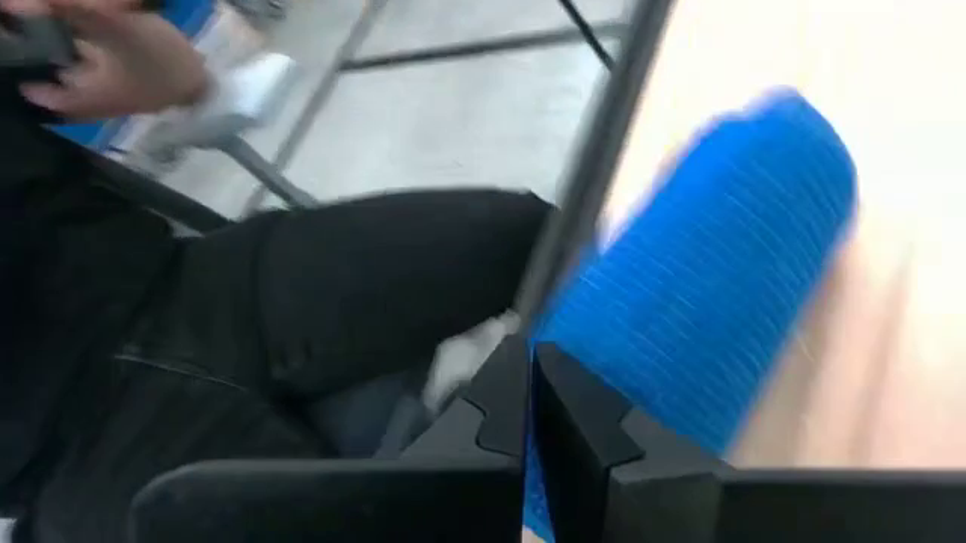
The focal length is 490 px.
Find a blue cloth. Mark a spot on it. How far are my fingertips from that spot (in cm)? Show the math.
Where the fingertips would meet: at (534, 358), depth ≈ 10.9 cm
Blue cloth: at (675, 308), depth ≈ 9.6 cm
Ahead = object depth − fingertip depth = 9.6 − 10.9 = -1.3 cm
Right of the fingertips ≈ 2.7 cm
Down from the fingertips ≈ -1.2 cm
Total distance = √(ahead² + right² + down²) = √((-1.3)² + 2.7² + (-1.2)²) = 3.2 cm
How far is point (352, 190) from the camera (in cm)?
169.3
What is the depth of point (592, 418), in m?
0.070
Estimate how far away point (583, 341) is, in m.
0.097
